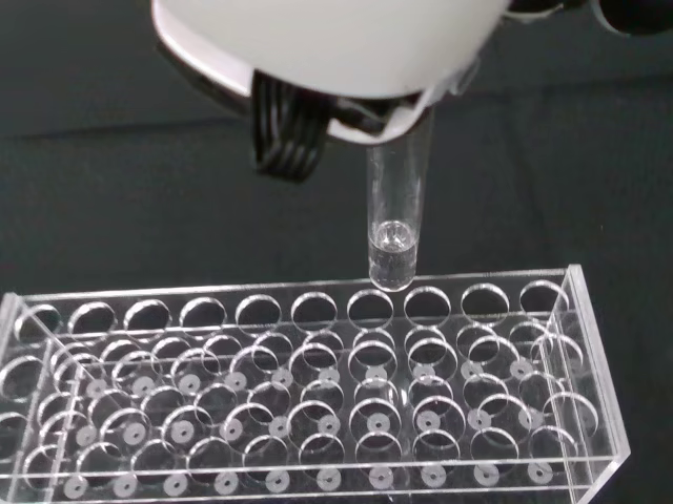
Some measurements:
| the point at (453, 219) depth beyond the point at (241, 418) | 9.9 centimeters. |
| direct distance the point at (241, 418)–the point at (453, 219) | 17.6 centimeters. |
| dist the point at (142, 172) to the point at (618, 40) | 35.0 centimeters. |
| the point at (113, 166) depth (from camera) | 43.2 centimeters. |
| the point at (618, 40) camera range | 46.9 centimeters. |
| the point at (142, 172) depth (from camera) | 42.7 centimeters. |
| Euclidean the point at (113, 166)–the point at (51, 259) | 7.8 centimeters. |
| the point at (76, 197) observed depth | 41.8 centimeters. |
